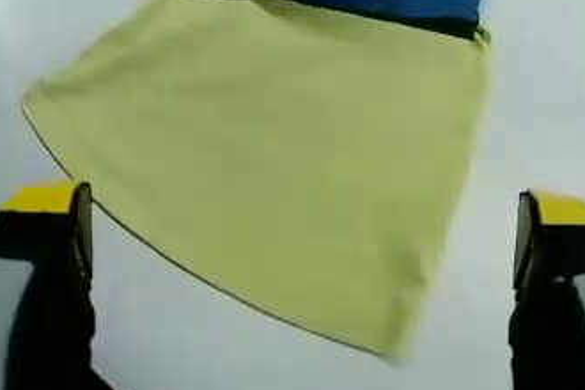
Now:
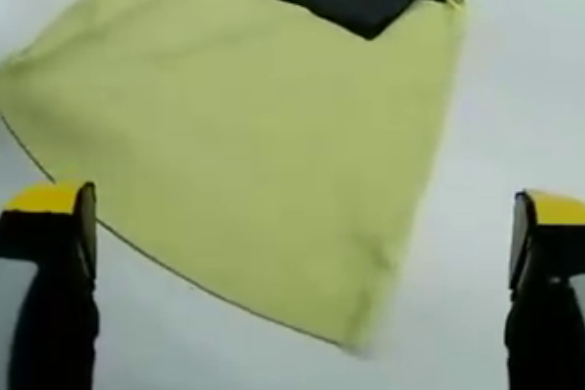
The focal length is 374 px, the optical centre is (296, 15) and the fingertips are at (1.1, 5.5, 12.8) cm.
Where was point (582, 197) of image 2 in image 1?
out of view
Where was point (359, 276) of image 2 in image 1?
[392, 290]
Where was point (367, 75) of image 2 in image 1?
[398, 103]
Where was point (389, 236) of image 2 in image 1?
[421, 253]
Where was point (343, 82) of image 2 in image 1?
[376, 110]
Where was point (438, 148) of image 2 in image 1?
[466, 172]
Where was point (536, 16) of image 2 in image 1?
[556, 51]
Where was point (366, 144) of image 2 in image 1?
[399, 168]
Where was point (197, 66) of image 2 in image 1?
[238, 93]
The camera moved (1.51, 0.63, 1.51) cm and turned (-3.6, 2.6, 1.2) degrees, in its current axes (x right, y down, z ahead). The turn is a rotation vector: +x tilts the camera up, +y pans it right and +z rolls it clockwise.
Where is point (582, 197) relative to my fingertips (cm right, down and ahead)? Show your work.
Match in image 1: out of view, so can't triangulate
Depth by eye ≈ 13.7 cm
Right of the camera ≈ 15.1 cm
Down from the camera ≈ 9.6 cm
From the fingertips = (right, down, depth) − fingertips = (15.1, 9.6, 13.7) − (1.1, 5.5, 12.8) = (14.0, 4.1, 0.9) cm
Between the fingers? no
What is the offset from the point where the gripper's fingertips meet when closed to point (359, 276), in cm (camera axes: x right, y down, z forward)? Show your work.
Match in image 1: (392, 290)
Lens distortion: too large to triangulate
Depth by eye ≈ 13.7 cm
Right of the camera ≈ 2.9 cm
Down from the camera ≈ 11.8 cm
From the fingertips = (right, down, depth) − fingertips = (2.9, 11.8, 13.7) − (1.1, 5.5, 12.8) = (1.8, 6.3, 0.9) cm
Between the fingers? no
